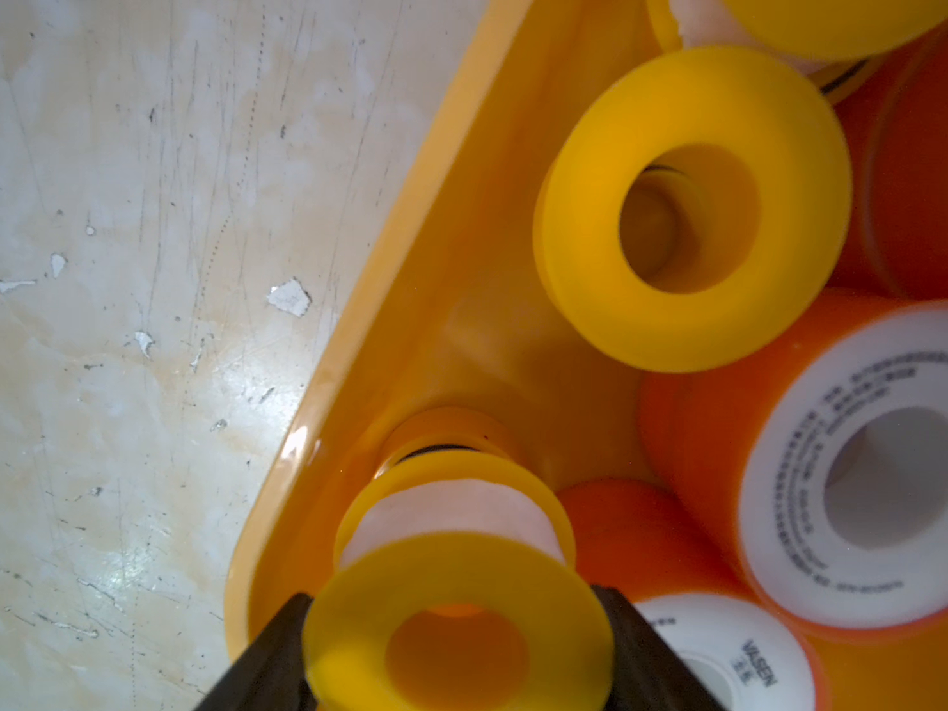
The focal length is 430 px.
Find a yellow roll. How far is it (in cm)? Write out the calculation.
Location: (718, 116)
Endpoints: (580, 122), (813, 297)
Apparent size = √((813 − 580)² + (297 − 122)²) = 291 px
Physical size ≈ 5.9 cm
Distance from the camera = focal length × physical size / apparent size = 430 × 5.9 / 291 = 8.7 cm
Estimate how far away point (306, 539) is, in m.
0.12
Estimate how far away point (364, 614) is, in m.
0.08
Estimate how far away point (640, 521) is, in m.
0.12
